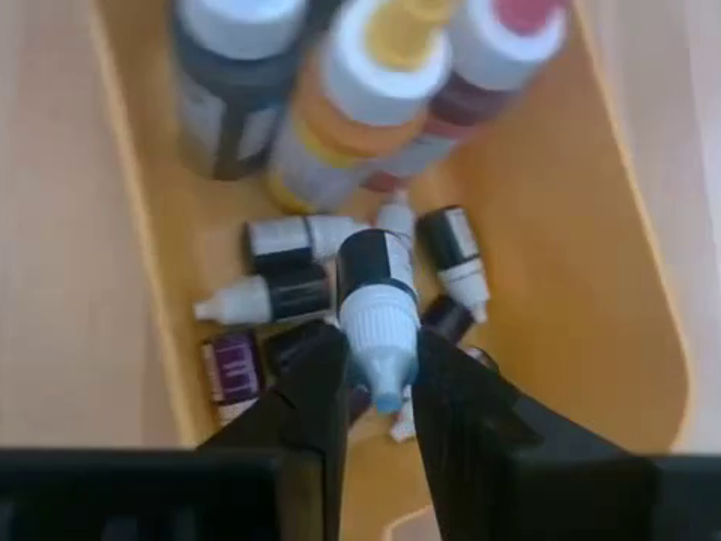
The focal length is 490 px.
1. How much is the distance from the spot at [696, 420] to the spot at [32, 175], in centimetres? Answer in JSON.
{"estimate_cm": 31}
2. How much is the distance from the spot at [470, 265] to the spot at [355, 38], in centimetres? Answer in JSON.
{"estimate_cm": 11}
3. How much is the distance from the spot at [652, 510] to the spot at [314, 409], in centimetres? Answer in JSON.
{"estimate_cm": 4}
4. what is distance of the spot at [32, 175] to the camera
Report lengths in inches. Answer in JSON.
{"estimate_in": 6}
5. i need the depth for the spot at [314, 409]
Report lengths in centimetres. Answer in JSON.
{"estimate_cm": 7}
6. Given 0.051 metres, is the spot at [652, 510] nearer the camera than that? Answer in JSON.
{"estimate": true}
